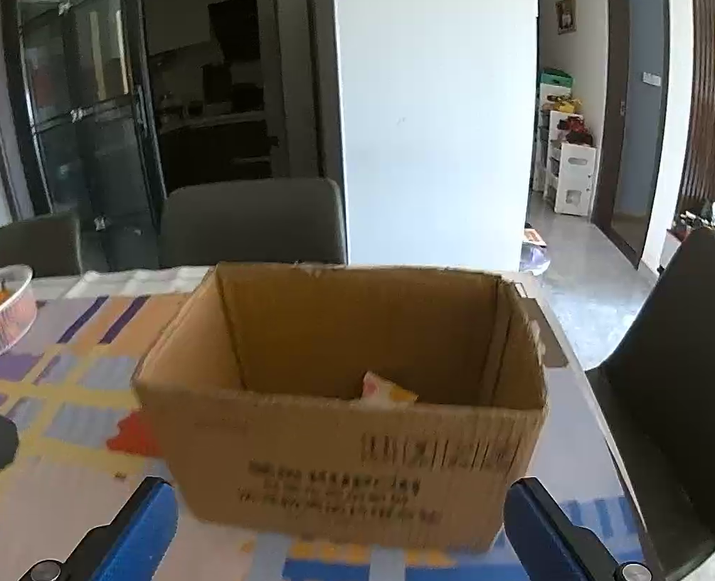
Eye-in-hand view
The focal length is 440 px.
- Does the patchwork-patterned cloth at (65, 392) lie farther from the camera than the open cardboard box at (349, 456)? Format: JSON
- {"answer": true}
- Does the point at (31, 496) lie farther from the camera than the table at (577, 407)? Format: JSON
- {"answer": false}
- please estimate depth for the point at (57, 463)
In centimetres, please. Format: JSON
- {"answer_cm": 34.1}
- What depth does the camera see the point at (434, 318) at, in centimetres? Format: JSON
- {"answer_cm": 34.2}
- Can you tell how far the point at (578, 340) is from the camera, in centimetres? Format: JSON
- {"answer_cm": 177.7}
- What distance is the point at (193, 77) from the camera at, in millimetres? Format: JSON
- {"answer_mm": 3309}
